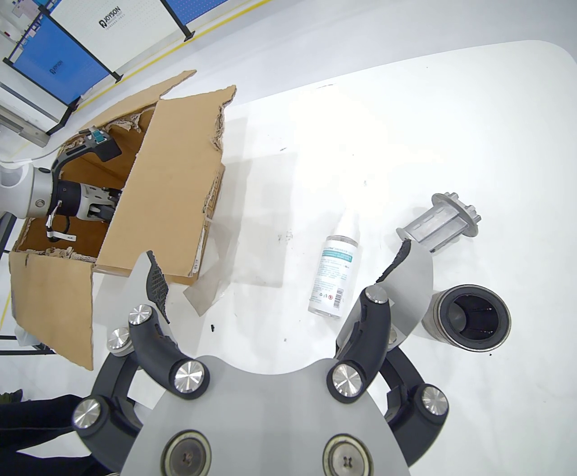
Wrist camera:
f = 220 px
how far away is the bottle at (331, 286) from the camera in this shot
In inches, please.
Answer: 9.5
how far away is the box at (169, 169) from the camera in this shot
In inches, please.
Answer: 9.4
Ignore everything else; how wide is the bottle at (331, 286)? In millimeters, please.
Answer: 38
